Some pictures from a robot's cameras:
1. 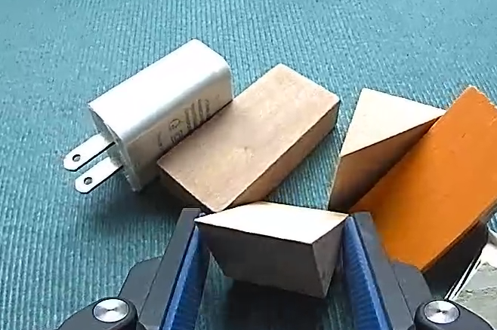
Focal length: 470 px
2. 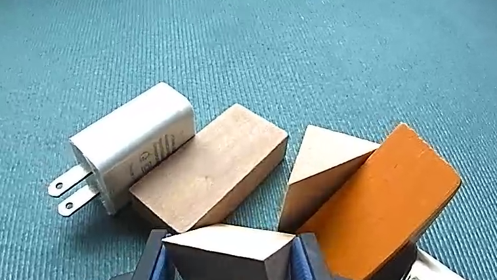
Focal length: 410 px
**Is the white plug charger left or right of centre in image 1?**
left

